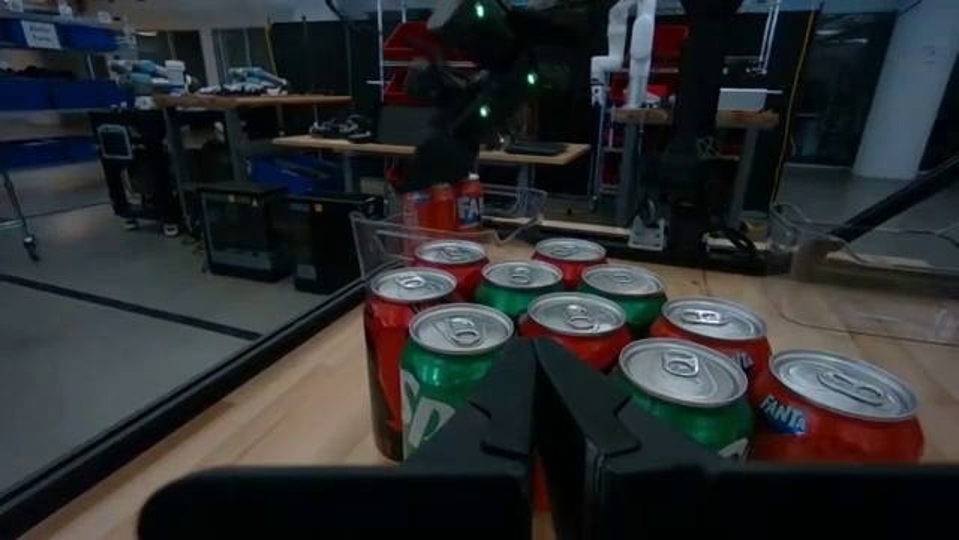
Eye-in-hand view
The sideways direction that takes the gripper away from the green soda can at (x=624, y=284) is left.
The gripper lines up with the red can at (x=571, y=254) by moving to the right.
